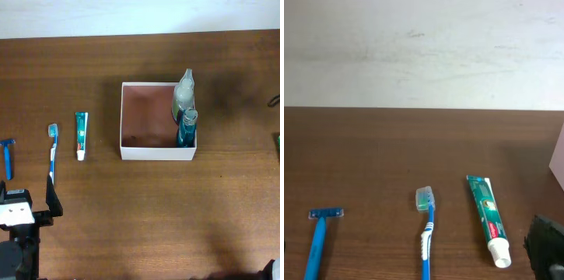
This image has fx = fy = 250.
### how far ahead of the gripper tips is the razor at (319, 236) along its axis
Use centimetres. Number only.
13.2

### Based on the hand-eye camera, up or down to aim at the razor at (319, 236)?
down

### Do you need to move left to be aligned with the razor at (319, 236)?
Yes.

